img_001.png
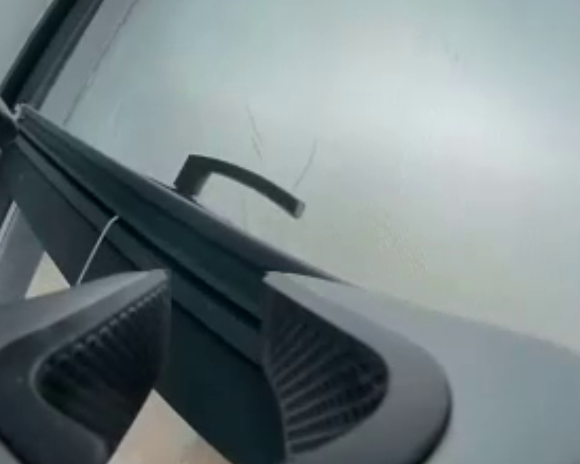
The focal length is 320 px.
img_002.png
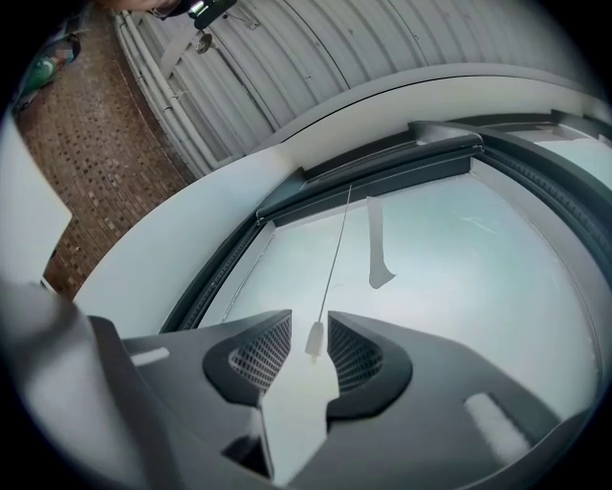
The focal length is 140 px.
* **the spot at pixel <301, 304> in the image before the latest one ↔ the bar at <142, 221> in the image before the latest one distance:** 188 mm
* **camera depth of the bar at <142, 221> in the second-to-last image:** 241 mm
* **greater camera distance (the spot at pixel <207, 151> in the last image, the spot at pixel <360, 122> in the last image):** the spot at pixel <207, 151> in the last image
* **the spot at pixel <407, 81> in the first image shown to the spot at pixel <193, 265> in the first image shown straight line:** 224 mm
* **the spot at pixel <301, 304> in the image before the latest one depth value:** 97 mm
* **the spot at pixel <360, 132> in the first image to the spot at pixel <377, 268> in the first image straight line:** 108 mm
